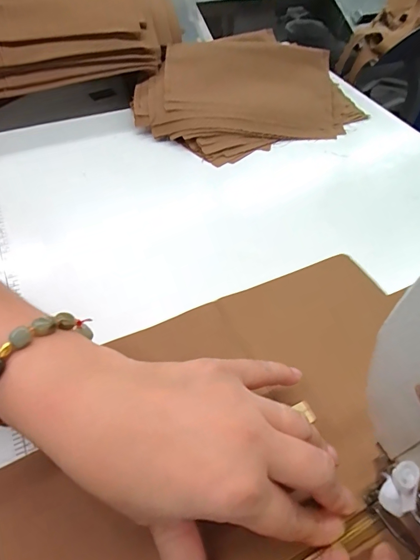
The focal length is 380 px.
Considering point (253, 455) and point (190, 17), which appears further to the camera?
point (190, 17)

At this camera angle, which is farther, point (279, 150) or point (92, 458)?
point (279, 150)

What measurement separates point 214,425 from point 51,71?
0.43 metres

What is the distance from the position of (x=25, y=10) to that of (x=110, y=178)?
195 millimetres

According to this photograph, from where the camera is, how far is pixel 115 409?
173 millimetres

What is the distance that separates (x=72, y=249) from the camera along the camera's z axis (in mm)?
521

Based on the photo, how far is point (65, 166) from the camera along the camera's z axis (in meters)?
0.43

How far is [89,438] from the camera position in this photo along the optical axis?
16.4cm

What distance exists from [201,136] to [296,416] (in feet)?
1.07

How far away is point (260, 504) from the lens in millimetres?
170

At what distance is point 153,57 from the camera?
0.46 m

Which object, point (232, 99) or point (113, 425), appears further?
point (232, 99)

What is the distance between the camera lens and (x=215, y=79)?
446 millimetres

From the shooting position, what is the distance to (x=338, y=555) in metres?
0.20

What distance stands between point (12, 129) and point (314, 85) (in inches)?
14.17

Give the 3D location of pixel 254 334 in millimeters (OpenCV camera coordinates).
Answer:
(35, 42, 301)

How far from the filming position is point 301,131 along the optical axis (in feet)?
1.52

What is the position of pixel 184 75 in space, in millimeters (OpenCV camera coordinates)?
(-30, -240, 451)

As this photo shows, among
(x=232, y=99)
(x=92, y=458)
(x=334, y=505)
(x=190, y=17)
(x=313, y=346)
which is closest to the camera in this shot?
(x=92, y=458)

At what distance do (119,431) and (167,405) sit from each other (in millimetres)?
25

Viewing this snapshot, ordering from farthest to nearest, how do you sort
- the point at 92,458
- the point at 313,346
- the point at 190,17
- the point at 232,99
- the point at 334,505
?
the point at 190,17 > the point at 232,99 > the point at 313,346 > the point at 334,505 > the point at 92,458

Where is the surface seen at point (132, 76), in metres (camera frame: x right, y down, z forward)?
(-0.094, -0.246, 0.466)

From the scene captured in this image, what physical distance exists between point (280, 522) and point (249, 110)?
15.91 inches
